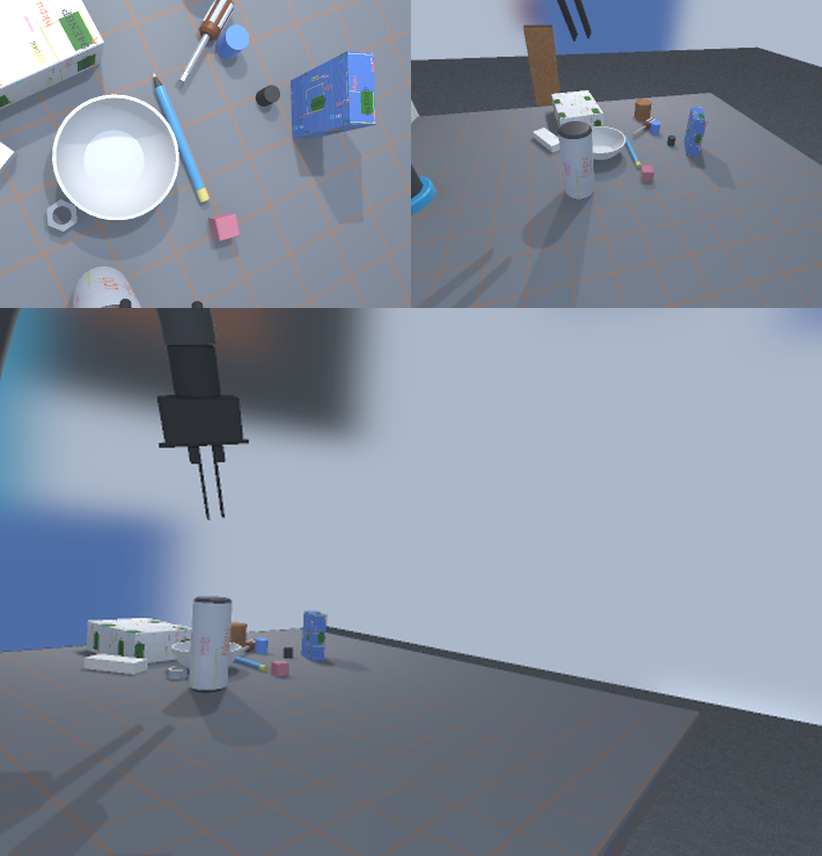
What depth does the camera see the point at (324, 37) at, in centimetres? Digits only. 45.4
From where this photo was taken, how far away is the pen at pixel (181, 139), in centimetres? Digits only. 37.7
Find the distance between the nut at pixel (55, 222) and the camera. Report lengths in centimetres. Digits only. 32.7
what is distance between the bowl at pixel (115, 156) and the nut at pixel (55, 222)
Report lengths in centimetres. Digits only. 8.3
How far from the camera would you say the cube at pixel (223, 226) is, in centimetres? Digits only. 37.0
